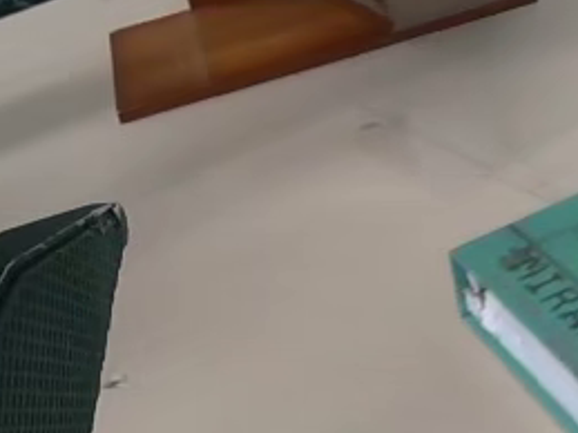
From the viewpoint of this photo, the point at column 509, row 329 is 31.7 cm away.
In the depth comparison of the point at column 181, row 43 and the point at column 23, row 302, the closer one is the point at column 23, row 302.
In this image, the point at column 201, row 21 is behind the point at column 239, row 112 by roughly 13.6 cm.
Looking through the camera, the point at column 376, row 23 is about 59.1 cm away.
